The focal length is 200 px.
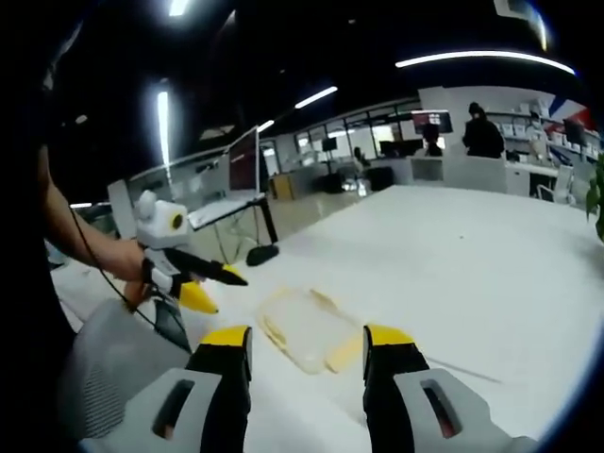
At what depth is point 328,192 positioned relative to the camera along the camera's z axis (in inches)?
190.90

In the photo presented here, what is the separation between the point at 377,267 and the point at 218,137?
5.409m

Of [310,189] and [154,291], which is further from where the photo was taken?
[310,189]

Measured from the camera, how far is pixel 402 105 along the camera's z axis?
12.949 ft

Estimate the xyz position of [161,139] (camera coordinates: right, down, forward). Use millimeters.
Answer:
(-3228, -2112, 3296)

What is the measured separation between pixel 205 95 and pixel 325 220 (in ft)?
11.877

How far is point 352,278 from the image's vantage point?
0.380 metres

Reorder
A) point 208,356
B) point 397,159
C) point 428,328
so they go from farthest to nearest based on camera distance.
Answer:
point 397,159 → point 428,328 → point 208,356

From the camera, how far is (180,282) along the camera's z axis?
20.0cm

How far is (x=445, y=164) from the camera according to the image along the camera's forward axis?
1.057m

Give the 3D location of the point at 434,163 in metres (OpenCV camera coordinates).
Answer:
(1.282, -0.683, 1.596)

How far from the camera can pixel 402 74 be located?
3215mm

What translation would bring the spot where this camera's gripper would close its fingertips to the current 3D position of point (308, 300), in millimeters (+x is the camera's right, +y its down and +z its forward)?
(-6, 68, 222)

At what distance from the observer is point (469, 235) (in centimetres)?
39.5

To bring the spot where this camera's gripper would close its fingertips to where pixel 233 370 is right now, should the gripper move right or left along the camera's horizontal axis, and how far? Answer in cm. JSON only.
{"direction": "left", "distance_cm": 3.9}

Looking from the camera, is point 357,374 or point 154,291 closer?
point 357,374

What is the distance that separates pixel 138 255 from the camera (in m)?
0.211

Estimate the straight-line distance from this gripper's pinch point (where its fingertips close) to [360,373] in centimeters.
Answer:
14.2

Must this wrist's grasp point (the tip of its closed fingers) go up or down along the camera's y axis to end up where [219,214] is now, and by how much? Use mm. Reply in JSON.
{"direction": "up", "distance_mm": 116}

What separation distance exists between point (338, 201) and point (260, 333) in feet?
12.956

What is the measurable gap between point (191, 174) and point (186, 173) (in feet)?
0.463

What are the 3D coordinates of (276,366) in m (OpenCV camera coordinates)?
(-0.039, 0.182, 0.226)

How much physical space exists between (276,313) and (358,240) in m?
0.313

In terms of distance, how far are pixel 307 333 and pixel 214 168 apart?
17.534 ft

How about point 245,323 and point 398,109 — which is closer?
point 245,323

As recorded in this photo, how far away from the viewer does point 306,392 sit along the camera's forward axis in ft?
0.597

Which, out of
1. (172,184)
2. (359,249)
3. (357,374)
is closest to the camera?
(357,374)
